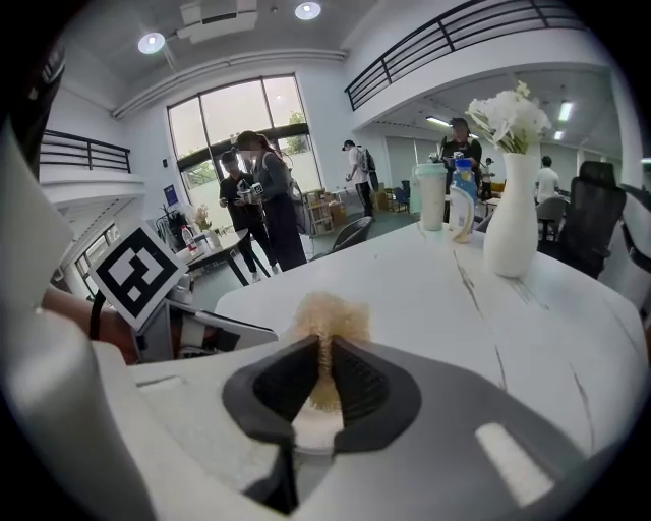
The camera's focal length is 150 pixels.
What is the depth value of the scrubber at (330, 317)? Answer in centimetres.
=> 11.2 cm.
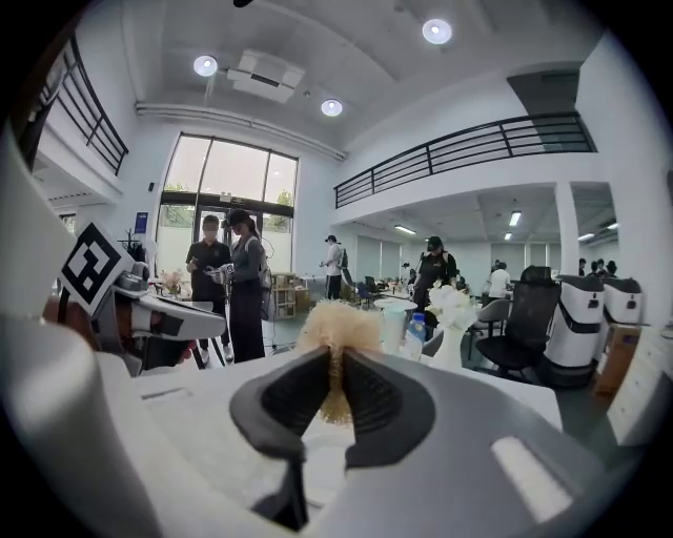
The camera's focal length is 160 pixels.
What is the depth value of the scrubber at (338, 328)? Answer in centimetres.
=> 11.2 cm.
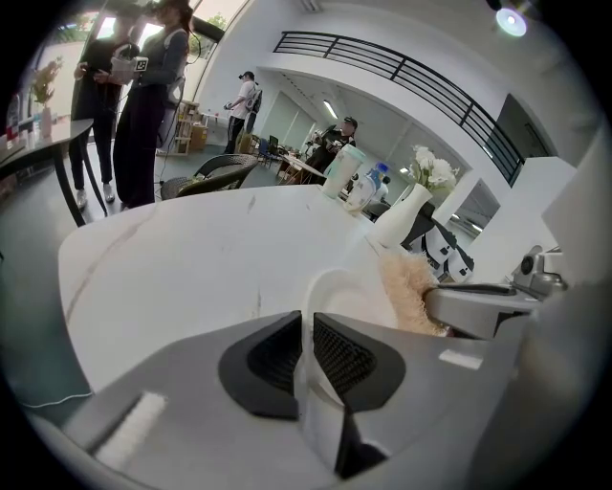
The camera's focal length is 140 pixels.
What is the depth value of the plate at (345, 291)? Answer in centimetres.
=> 17.5 cm.
